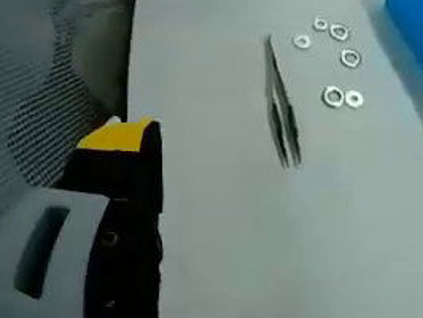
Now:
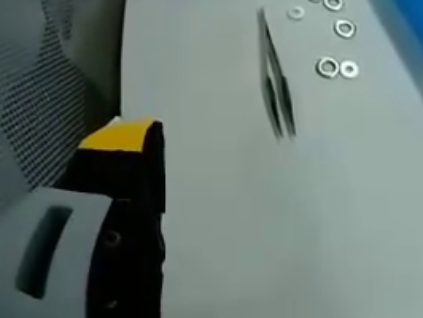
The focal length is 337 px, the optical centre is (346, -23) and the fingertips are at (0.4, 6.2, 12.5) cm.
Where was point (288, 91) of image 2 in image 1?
[294, 120]
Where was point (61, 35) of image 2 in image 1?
[65, 53]
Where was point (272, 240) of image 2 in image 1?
[274, 263]
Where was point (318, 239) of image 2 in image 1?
[320, 263]
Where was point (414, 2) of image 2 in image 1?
[418, 32]
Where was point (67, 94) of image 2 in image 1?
[74, 113]
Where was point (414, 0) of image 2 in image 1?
[418, 30]
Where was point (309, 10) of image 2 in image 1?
[315, 39]
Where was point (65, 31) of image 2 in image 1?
[69, 48]
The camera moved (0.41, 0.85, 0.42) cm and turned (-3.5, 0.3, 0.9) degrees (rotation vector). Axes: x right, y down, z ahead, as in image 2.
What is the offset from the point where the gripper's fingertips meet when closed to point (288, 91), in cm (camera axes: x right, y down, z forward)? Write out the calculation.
Same point in image 1: (294, 120)
Lens distortion: too large to triangulate
Estimated depth ~ 24.9 cm
Right of the camera ~ -4.5 cm
Down from the camera ~ 8.9 cm
Offset = (right, down, depth) - fingertips = (-4.5, 8.9, 24.9) - (0.4, 6.2, 12.5) = (-4.9, 2.7, 12.4) cm
Would the fingertips close on that exact spot? no
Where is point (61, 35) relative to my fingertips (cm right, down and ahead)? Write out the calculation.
Same point in image 1: (65, 53)
Lens distortion: too large to triangulate
Estimated depth ~ 19.6 cm
Right of the camera ~ -23.0 cm
Down from the camera ~ 4.7 cm
Offset = (right, down, depth) - fingertips = (-23.0, 4.7, 19.6) - (0.4, 6.2, 12.5) = (-23.4, -1.5, 7.1) cm
Would the fingertips close on that exact spot? no
